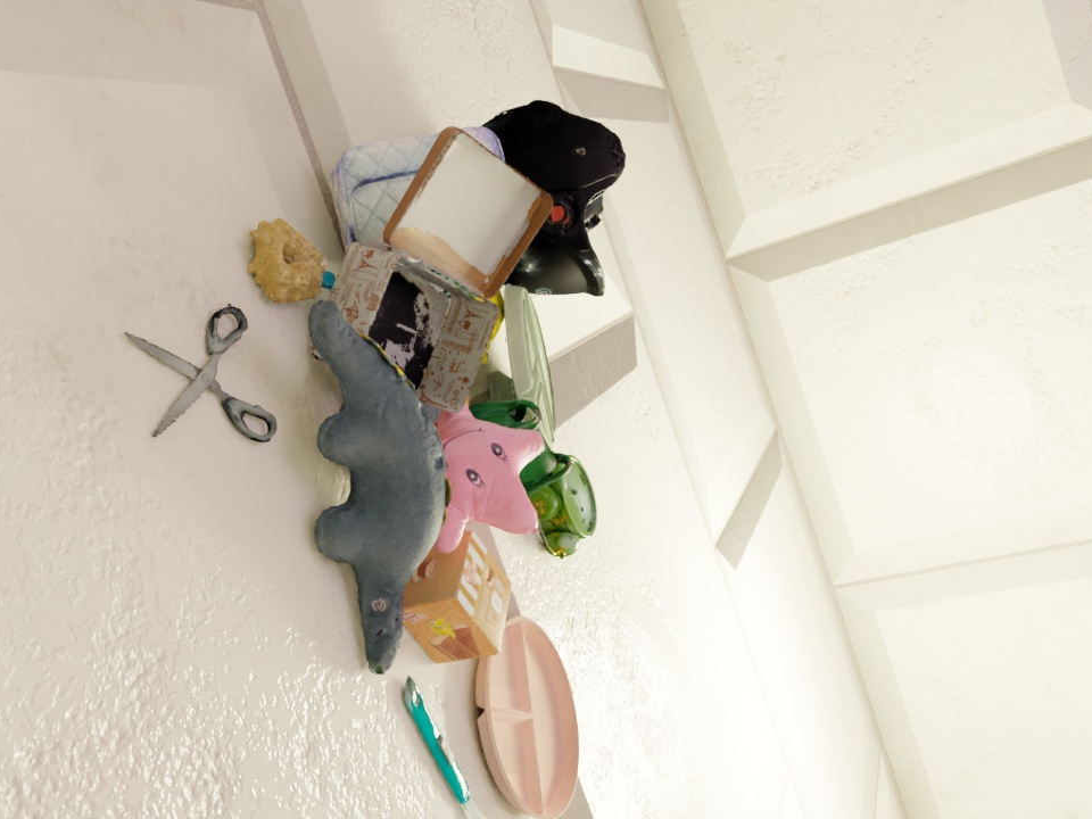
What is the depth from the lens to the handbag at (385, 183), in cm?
114.9
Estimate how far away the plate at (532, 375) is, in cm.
135.3
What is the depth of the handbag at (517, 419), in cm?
124.8
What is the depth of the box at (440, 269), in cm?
107.5
